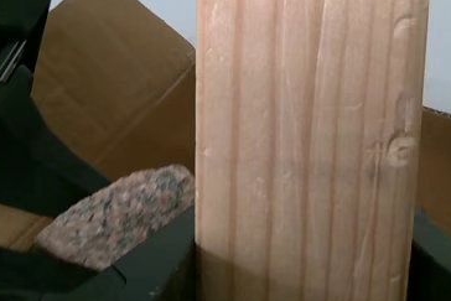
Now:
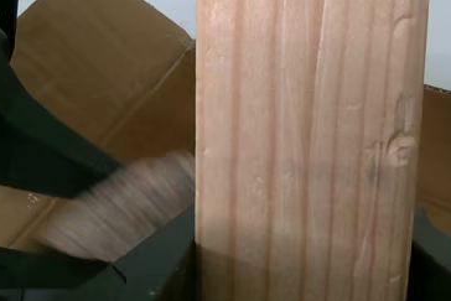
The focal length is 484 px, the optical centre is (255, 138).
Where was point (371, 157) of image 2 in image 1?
moved
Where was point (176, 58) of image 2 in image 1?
[182, 72]
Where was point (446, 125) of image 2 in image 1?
[439, 145]
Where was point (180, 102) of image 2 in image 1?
[183, 113]
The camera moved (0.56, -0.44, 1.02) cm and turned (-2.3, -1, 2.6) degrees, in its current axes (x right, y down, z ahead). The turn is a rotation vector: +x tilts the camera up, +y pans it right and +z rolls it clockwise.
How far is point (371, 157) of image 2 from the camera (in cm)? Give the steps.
In image 1: it moved, so can't triangulate
Depth by eye: about 7.7 cm
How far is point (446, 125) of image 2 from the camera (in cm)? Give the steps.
In image 1: (439, 145)
Lens distortion: small
With the camera's turn undone = (439, 145) rotated by (2.3, 1, -2.6) degrees = (449, 117)
Shift in y = 117 - 125 = -8 px, too small to triangulate
Depth by eye: about 22.8 cm
